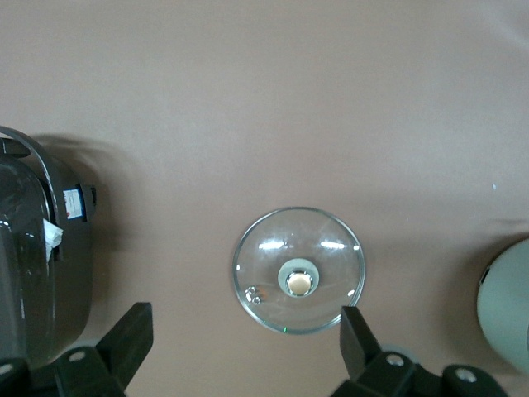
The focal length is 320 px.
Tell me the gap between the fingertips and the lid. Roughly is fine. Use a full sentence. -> The lid sits 39 centimeters from the gripper's fingertips.
